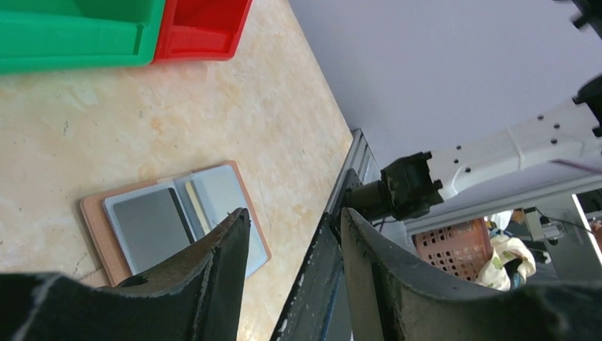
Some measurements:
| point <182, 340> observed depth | 6 centimetres. |
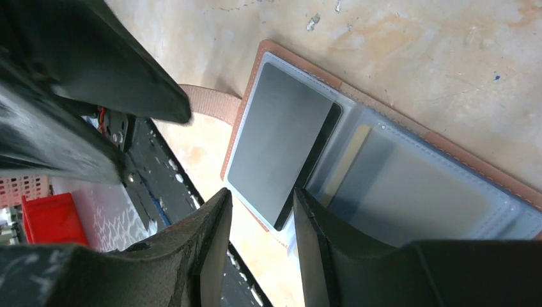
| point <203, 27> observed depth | 20 centimetres. |
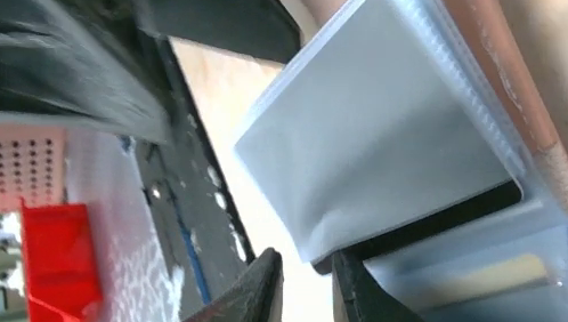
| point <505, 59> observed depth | 11 centimetres. |
